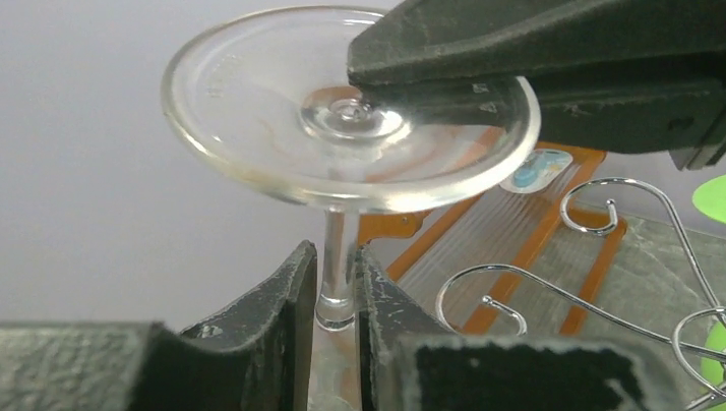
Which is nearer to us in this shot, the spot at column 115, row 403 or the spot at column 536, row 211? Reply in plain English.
The spot at column 115, row 403 is the nearer one.
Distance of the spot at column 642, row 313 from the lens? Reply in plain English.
Roughly 60.8 centimeters.
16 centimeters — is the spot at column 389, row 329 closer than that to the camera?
Yes.
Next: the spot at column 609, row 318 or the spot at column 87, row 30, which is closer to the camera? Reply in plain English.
I'd say the spot at column 87, row 30.
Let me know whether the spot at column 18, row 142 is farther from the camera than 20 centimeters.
Yes.
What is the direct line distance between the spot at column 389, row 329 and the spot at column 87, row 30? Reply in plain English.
About 45.2 centimeters, straight-line.
